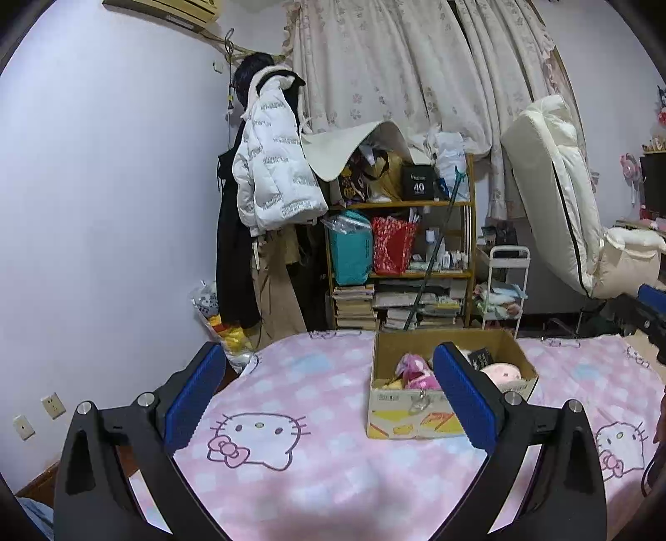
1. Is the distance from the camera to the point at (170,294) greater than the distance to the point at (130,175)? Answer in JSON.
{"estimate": true}
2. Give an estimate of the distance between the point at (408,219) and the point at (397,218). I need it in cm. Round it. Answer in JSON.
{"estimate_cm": 5}
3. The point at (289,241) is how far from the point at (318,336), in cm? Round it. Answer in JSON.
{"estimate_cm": 64}
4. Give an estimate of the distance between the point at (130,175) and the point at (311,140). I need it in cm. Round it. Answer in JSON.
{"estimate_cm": 85}
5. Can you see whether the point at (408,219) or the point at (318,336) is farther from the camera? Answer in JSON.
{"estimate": "point at (408,219)"}
